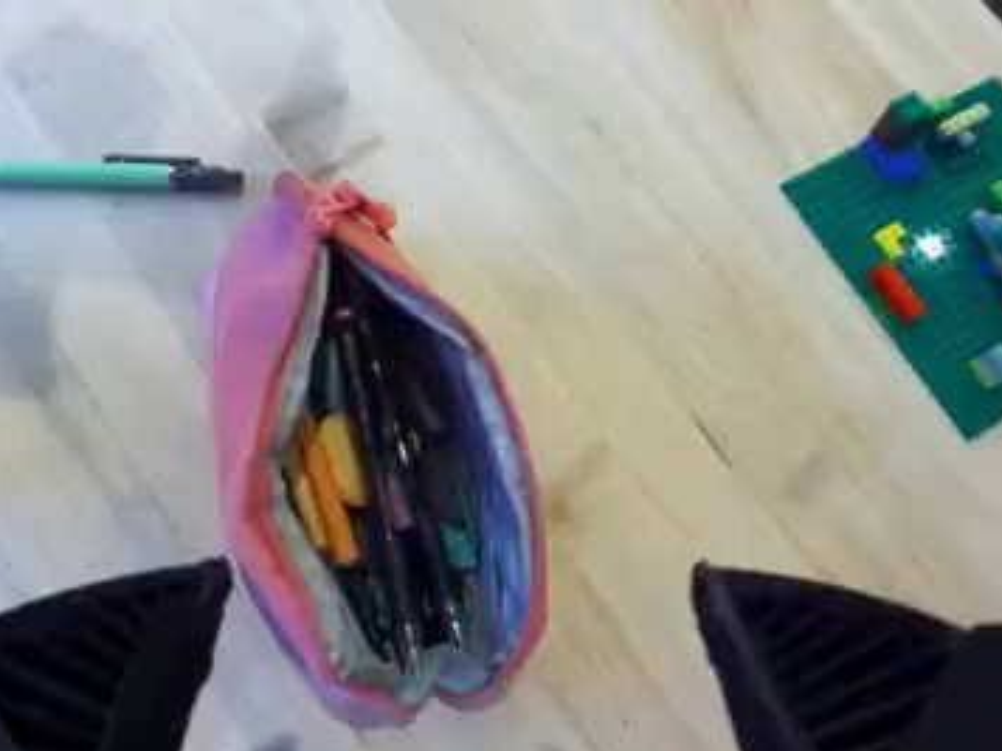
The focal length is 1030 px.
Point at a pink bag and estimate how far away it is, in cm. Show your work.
Location: (375, 465)
Edges: (326, 180), (414, 713)
Apparent span = √((414 − 326)² + (713 − 180)²) = 540 px
True span ≈ 20.5 cm
Distance = focal length × true span / apparent span = 1030 × 20.5 / 540 = 39.1 cm
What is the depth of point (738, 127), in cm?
54.0
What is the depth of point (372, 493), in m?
0.42
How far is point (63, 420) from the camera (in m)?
0.44
